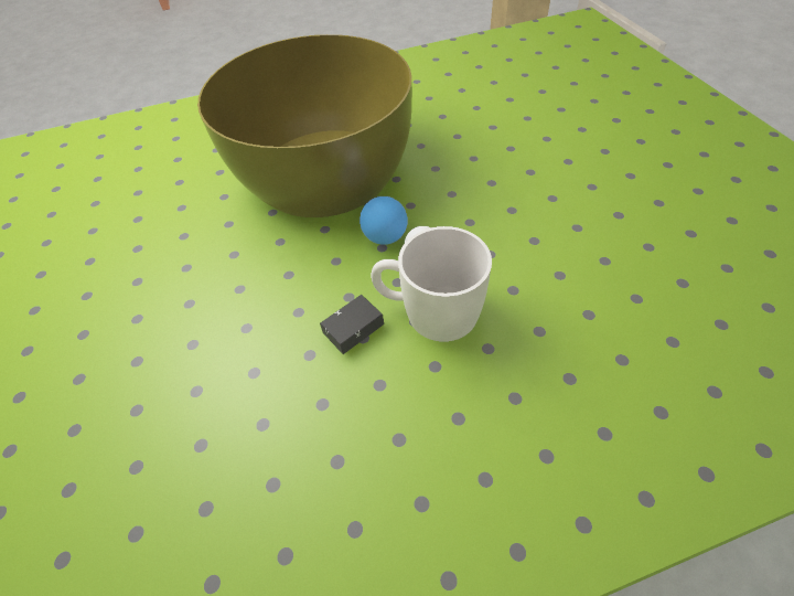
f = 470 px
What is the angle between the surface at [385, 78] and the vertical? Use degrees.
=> 6
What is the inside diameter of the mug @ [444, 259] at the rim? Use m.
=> 0.081
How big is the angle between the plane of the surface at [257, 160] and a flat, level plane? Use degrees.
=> 88
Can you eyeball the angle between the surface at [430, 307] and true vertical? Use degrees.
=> 1
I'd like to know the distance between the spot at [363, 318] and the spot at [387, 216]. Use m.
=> 0.125
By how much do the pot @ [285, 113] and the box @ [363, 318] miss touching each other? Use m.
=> 0.131
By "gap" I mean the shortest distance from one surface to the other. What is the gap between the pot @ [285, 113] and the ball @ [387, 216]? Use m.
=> 0.019
